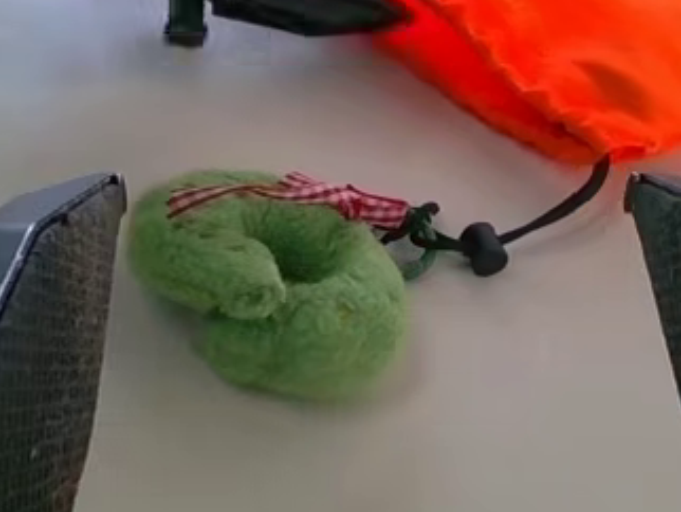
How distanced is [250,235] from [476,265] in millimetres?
67

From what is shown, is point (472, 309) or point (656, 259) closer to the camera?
point (656, 259)

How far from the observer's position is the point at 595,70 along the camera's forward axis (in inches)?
11.14

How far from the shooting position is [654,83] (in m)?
0.287

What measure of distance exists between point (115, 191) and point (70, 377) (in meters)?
0.025

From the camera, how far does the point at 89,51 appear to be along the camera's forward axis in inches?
10.44

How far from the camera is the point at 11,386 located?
0.220ft

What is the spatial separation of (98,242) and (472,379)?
0.134 m

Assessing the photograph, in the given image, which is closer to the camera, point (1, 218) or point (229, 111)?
point (1, 218)

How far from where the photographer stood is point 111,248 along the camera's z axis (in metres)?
0.098

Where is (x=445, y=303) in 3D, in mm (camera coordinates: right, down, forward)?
(27, 12, 225)

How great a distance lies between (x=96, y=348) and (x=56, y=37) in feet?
0.670

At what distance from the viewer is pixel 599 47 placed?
29.0cm

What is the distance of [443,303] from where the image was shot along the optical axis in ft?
0.737

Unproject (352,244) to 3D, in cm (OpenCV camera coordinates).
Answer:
(0.3, -0.3, 20.4)

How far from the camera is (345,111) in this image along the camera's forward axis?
0.916 feet

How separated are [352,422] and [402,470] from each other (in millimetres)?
15

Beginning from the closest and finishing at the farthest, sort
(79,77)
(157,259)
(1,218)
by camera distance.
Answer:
(1,218), (157,259), (79,77)

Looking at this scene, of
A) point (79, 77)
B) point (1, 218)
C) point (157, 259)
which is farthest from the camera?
point (79, 77)

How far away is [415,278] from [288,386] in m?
0.060

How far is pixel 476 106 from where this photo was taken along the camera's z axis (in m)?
0.289

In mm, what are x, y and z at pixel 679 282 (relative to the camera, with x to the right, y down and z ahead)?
(37, 3, 93)
